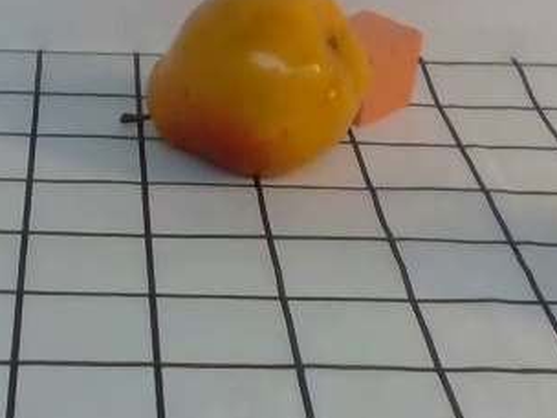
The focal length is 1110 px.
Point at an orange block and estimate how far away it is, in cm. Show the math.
Position in the image: (391, 41)
Edge pixels: (385, 17), (390, 113)
Size in pixels = √((390 - 385)² + (113 - 17)²) = 96 px
True size ≈ 4.4 cm
Depth = focal length × true size / size in pixels = 1110 × 4.4 / 96 = 50.9 cm
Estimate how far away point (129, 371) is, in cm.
38.1
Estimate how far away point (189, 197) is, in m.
0.471
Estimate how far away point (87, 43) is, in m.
0.576
